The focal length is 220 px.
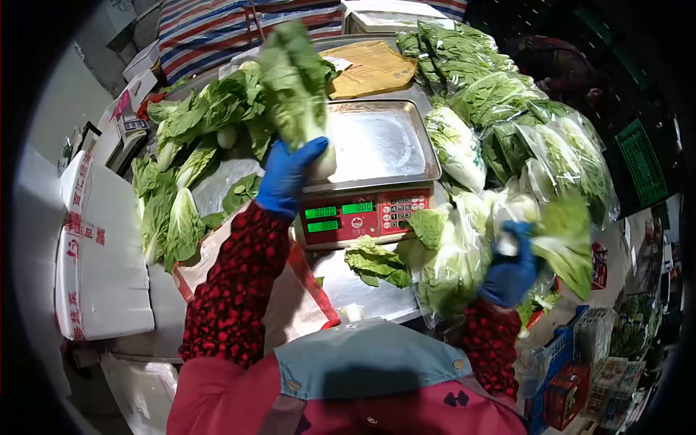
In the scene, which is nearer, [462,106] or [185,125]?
[185,125]

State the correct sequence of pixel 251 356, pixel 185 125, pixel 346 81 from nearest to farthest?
pixel 251 356 < pixel 185 125 < pixel 346 81

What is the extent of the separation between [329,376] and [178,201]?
1.882 feet

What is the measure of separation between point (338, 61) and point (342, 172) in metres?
0.541

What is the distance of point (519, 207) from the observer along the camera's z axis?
0.357m

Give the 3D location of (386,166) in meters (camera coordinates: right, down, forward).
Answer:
(0.063, -0.134, 0.454)

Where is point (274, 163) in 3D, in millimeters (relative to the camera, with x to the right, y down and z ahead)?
(-108, -88, 270)

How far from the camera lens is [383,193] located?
470mm

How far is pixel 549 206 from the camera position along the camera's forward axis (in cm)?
21.2

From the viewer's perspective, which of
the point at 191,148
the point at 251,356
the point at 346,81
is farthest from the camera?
the point at 346,81

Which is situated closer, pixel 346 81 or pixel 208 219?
pixel 208 219

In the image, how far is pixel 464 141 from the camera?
488mm

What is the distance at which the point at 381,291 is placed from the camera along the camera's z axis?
505 mm

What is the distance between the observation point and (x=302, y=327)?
0.446m

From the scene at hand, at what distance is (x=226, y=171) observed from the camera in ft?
1.778

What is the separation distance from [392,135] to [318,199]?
22.2 cm

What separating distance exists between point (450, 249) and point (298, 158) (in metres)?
0.363

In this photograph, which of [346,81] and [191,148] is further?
[346,81]

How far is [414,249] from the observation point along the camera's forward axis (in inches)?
19.78

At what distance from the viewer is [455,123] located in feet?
1.633

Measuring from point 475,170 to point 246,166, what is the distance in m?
0.606

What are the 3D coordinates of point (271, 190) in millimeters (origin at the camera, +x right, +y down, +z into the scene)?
(-105, -49, 259)

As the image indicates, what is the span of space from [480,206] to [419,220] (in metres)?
0.172
